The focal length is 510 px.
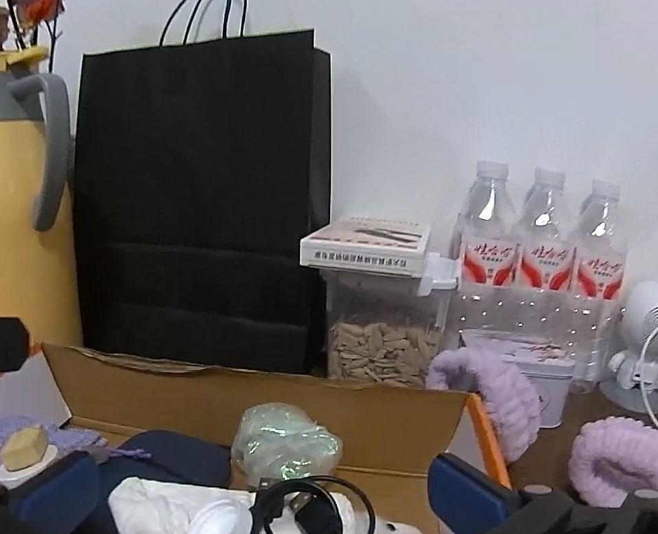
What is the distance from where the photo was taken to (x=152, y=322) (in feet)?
1.575

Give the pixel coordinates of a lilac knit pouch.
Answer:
(3, 434)

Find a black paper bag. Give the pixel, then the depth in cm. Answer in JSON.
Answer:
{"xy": [195, 199], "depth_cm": 45.6}

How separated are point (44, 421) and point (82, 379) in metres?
0.045

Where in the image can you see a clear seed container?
(384, 335)

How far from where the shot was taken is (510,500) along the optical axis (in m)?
0.094

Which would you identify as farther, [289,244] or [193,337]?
[193,337]

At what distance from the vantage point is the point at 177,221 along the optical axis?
46.3cm

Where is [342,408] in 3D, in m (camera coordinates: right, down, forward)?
(0.010, 0.092, 0.325)

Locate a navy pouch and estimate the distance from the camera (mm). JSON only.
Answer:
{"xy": [175, 454], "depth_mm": 274}

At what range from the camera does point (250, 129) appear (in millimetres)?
430

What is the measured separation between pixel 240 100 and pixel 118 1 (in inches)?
10.67

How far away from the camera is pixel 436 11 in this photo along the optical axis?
484 millimetres

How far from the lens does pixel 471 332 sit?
46.8 centimetres

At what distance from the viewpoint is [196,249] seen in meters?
0.462

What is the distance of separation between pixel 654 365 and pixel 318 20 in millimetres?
513

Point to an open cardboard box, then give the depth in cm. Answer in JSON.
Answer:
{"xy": [264, 382], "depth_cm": 32.7}

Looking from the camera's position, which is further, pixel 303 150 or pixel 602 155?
pixel 602 155

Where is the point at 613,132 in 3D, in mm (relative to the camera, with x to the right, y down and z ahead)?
(311, -155, 479)

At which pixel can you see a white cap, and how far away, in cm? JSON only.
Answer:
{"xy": [215, 531], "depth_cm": 18.3}

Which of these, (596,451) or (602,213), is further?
(602,213)

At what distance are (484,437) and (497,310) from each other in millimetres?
245

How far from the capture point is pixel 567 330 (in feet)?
1.566
